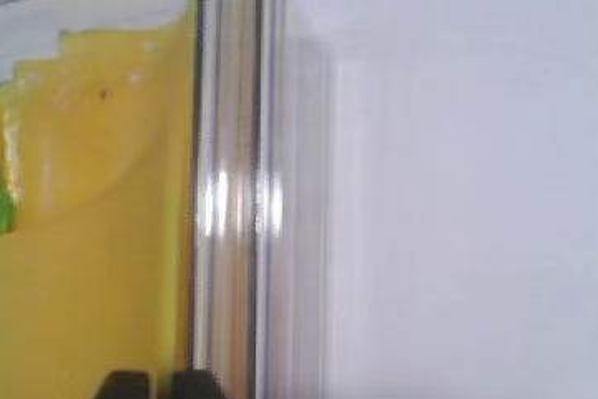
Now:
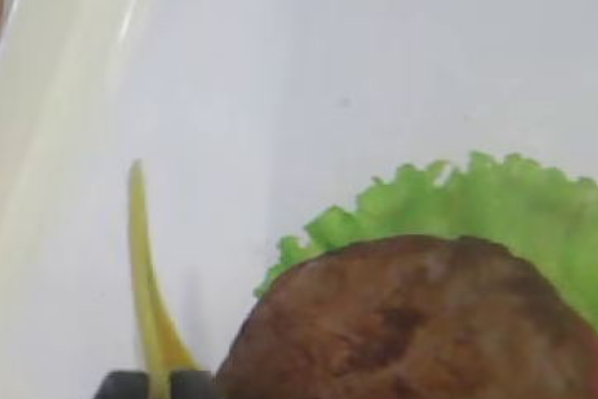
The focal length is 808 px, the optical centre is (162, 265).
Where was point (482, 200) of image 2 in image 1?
out of view
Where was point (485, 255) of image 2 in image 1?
out of view
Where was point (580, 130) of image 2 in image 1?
out of view
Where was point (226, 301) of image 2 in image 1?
out of view
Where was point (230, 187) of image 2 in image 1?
out of view
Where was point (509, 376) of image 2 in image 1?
out of view
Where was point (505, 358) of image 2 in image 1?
out of view
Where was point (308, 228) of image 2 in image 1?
out of view
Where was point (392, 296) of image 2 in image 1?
out of view
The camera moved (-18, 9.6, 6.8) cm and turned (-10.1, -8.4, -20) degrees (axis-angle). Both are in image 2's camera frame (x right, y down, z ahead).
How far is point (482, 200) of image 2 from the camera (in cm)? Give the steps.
In image 1: out of view, so can't triangulate
Depth by eye ≈ 20.0 cm
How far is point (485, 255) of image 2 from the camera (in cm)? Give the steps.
In image 1: out of view, so can't triangulate
Depth by eye ≈ 18.0 cm
